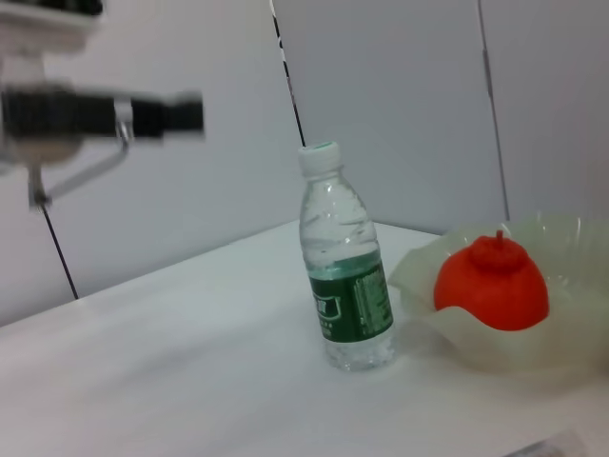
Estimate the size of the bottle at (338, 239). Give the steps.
Physical size ≈ 17.6 cm
Edges: (318, 145), (366, 369)
Size in pixels = √((366 − 318)² + (369 − 145)²) = 229 px
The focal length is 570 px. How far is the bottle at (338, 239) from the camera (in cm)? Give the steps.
Depth = focal length × physical size ÷ size in pixels = 570 × 17.6 ÷ 229 = 43.8 cm
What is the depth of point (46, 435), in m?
0.471
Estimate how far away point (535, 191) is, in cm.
58.3
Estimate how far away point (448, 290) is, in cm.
46.0
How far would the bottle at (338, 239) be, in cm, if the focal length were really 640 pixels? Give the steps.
Depth = focal length × physical size ÷ size in pixels = 640 × 17.6 ÷ 229 = 49.2 cm
